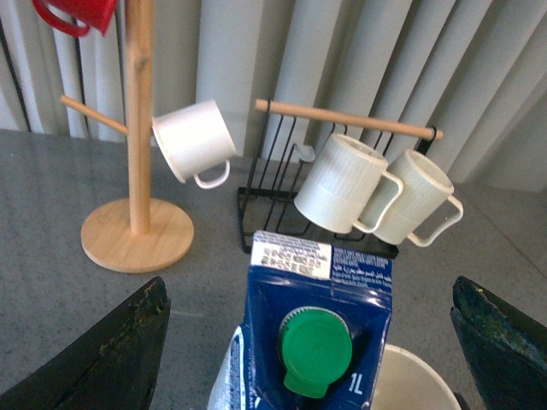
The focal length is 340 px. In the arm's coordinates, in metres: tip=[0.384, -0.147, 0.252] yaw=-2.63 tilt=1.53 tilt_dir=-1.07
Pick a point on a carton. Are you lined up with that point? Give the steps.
Carton: pixel (318, 286)
Spot straight below the gripper: (255, 395)
Offset right in the picture ≈ 0.020 m
Offset up in the picture ≈ 0.035 m
Picture right, in the arm's axes = (cos(yaw), sin(yaw)) = (cos(-2.63), sin(-2.63)) = (-0.872, -0.490)
Picture up, in the arm's axes = (-sin(yaw), cos(yaw)) = (0.490, -0.872)
Move = offset right × picture right + offset up × picture up = 0.020 × (-0.872, -0.490) + 0.035 × (0.490, -0.872) = (0.000, -0.040) m
Goal = tip + move = (0.384, -0.147) + (0.000, -0.040) = (0.384, -0.187) m
Distance to move = √(0.000² + (-0.040)²) = 0.040 m
Lined up (within 0.02 m)? 0.040 ≥ 0.02, so no
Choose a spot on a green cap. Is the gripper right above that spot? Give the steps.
Green cap: pixel (316, 352)
Spot straight below the gripper: (255, 395)
Offset right in the picture ≈ 0.022 m
Offset up in the picture ≈ 0.012 m
Picture right, in the arm's axes = (cos(yaw), sin(yaw)) = (cos(-2.63), sin(-2.63)) = (-0.872, -0.490)
Picture up, in the arm's axes = (-sin(yaw), cos(yaw)) = (0.490, -0.872)
Move = offset right × picture right + offset up × picture up = 0.022 × (-0.872, -0.490) + 0.012 × (0.490, -0.872) = (-0.013, -0.021) m
Goal = tip + move = (0.384, -0.147) + (-0.013, -0.021) = (0.371, -0.168) m
Distance to move = √((-0.013)² + (-0.021)²) = 0.025 m
Lined up (within 0.02 m)? 0.025 ≥ 0.02, so no
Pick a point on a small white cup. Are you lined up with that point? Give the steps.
Small white cup: pixel (195, 141)
Spot straight below the gripper: (255, 395)
Offset right in the picture ≈ -0.072 m
Offset up in the picture ≈ 0.244 m
Picture right, in the arm's axes = (cos(yaw), sin(yaw)) = (cos(-2.63), sin(-2.63)) = (-0.872, -0.490)
Picture up, in the arm's axes = (-sin(yaw), cos(yaw)) = (0.490, -0.872)
Move = offset right × picture right + offset up × picture up = -0.072 × (-0.872, -0.490) + 0.244 × (0.490, -0.872) = (0.182, -0.177) m
Goal = tip + move = (0.384, -0.147) + (0.182, -0.177) = (0.566, -0.324) m
Distance to move = √(0.182² + (-0.177)²) = 0.254 m
Lined up (within 0.02 m)? 0.254 ≥ 0.02, so no
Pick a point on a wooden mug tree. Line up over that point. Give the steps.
Wooden mug tree: pixel (138, 231)
Spot straight below the gripper: (255, 395)
Offset right in the picture ≈ -0.124 m
Offset up in the picture ≈ 0.251 m
Picture right, in the arm's axes = (cos(yaw), sin(yaw)) = (cos(-2.63), sin(-2.63)) = (-0.872, -0.490)
Picture up, in the arm's axes = (-sin(yaw), cos(yaw)) = (0.490, -0.872)
Move = offset right × picture right + offset up × picture up = -0.124 × (-0.872, -0.490) + 0.251 × (0.490, -0.872) = (0.231, -0.158) m
Goal = tip + move = (0.384, -0.147) + (0.231, -0.158) = (0.615, -0.305) m
Distance to move = √(0.231² + (-0.158)²) = 0.280 m
Already lined up (within 0.02 m)? 0.280 ≥ 0.02, so no
